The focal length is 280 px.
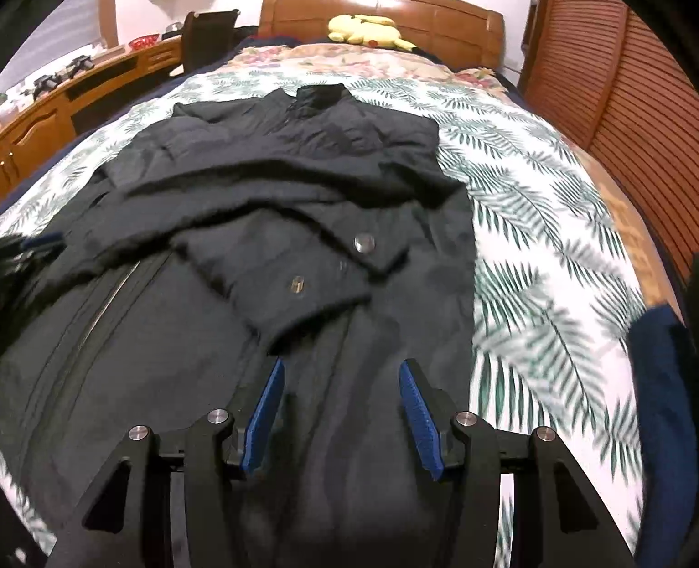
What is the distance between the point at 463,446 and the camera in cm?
6.7

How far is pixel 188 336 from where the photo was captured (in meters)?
0.15

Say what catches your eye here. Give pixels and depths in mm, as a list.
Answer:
- jacket (281, 194): 216 mm

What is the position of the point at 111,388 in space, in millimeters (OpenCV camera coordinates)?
(-142, 62, 114)

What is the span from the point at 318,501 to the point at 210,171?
0.26m

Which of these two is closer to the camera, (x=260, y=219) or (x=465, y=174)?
(x=260, y=219)

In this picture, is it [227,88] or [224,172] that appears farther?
[227,88]

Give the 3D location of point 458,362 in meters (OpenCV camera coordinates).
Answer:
(0.062, 0.044, 0.147)

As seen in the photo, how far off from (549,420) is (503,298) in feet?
0.35

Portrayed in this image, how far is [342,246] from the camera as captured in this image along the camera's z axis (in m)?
0.20

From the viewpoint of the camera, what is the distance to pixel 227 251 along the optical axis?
17.2 cm

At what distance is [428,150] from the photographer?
289 mm

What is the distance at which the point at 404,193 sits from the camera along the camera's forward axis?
24.5cm

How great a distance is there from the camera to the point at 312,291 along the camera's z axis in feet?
0.53

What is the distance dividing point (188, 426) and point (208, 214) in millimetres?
155

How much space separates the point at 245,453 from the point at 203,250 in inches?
5.94

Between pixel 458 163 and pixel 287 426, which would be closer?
pixel 287 426

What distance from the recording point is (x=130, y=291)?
163 millimetres
